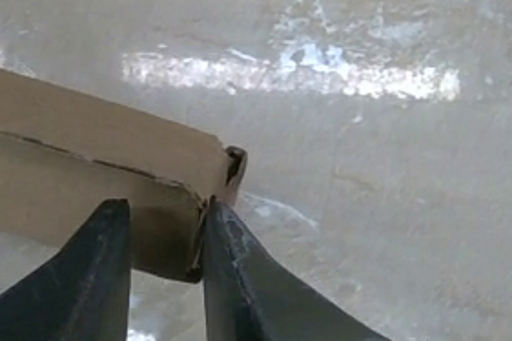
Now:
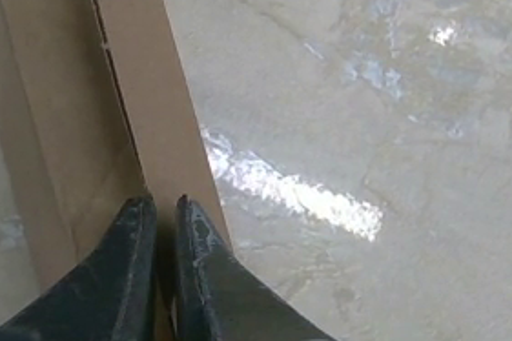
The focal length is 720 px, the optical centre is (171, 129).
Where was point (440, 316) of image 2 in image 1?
[451, 282]
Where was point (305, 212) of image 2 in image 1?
[281, 221]
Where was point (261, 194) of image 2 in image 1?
hidden
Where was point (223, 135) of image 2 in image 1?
hidden
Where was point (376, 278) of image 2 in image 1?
[373, 264]
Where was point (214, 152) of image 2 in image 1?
hidden
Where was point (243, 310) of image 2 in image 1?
on the gripper
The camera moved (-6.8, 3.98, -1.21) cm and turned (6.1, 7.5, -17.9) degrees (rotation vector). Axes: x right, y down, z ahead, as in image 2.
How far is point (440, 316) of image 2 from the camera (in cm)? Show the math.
Match in image 1: (451, 282)
Lens distortion: small
With the camera's turn undone = (451, 282) rotated by (-6.1, -7.5, 17.9) degrees = (285, 421)
Shift in x = 285 − 440 = -155 px
Pixels from centre = 285 − 171 = 114 px
Depth = (focal length × move right − pixels from centre × move ahead) / shift = (720 × (-6.8) − 114 × (-1.21)) / (-155) = (-4896 − (-137.94)) / (-155) = -4758.06 / (-155) = 30.7 cm
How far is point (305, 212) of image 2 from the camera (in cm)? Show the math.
Match in image 1: (281, 221)
Lens distortion: small
With the camera's turn undone = (281, 221) rotated by (-6.1, -7.5, 17.9) degrees = (143, 313)
Shift in x = 143 − 305 = -162 px
Pixels from centre = 143 − 171 = -28 px
Depth = (focal length × move right − pixels from centre × move ahead) / shift = (720 × (-6.8) − (-28) × (-1.21)) / (-162) = (-4896 − 33.88) / (-162) = -4929.88 / (-162) = 30.4 cm
